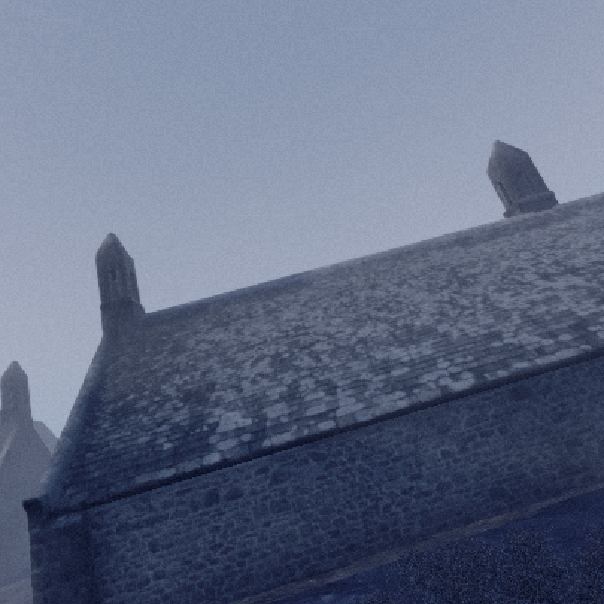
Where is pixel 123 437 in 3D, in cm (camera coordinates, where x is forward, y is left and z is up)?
(1397, 513, -377)

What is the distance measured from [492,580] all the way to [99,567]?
29.0 ft

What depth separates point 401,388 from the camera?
539 inches

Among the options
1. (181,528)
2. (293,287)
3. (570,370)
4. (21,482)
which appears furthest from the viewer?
(21,482)

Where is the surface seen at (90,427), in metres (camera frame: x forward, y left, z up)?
(14.60, 6.37, -3.66)

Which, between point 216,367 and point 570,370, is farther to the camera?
point 216,367

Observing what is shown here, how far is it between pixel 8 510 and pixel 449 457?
2889cm

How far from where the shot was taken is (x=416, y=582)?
907 cm

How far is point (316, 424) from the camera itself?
1309 cm

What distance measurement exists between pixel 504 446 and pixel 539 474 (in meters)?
0.96

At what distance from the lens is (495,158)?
22707mm

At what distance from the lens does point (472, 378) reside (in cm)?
1353

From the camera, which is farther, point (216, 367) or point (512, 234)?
point (512, 234)

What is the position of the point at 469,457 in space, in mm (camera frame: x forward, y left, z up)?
(12991, -4140, -3777)

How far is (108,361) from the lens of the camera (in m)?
17.5

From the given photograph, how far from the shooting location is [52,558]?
11760 mm

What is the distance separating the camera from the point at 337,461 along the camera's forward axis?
12.9 m

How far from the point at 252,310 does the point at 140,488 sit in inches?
314

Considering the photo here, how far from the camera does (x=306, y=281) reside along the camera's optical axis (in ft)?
66.7

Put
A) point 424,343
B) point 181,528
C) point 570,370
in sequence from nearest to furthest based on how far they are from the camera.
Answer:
point 181,528, point 570,370, point 424,343

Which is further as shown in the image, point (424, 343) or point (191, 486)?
point (424, 343)

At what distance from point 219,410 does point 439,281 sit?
9.37 m

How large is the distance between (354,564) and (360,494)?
1.45 meters
